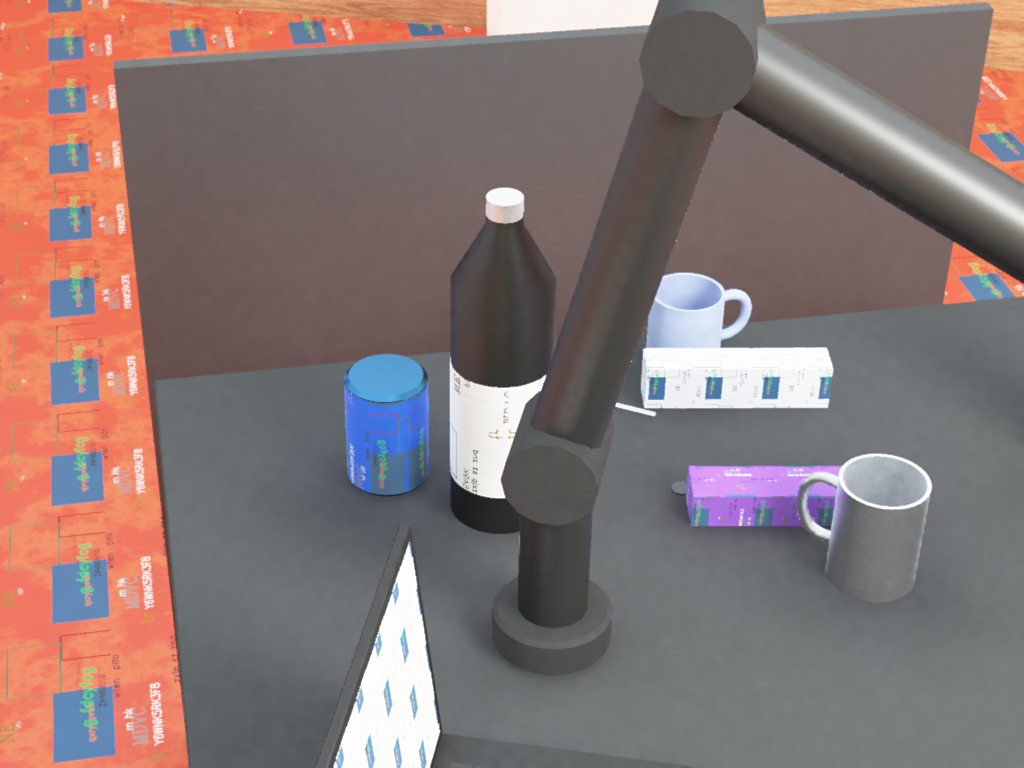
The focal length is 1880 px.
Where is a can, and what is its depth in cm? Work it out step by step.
Location: (387, 424)
Endpoints: (385, 354), (388, 496)
Apparent span = sqrt((388 - 385)^2 + (496 - 354)^2) = 142 px
Real span: about 12.7 cm
Distance = focal length * real span / apparent span = 1880 * 12.7 / 142 = 168.1 cm
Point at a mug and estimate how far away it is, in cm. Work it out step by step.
Location: (871, 532)
Endpoints: (845, 594), (870, 454)
Apparent span = sqrt((870 - 845)^2 + (594 - 454)^2) = 142 px
Real span: about 12.0 cm
Distance = focal length * real span / apparent span = 1880 * 12.0 / 142 = 158.9 cm
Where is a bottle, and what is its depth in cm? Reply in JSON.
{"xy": [495, 357], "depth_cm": 154.7}
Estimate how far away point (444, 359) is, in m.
1.879
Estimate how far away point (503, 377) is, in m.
1.557
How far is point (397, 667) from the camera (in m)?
1.290
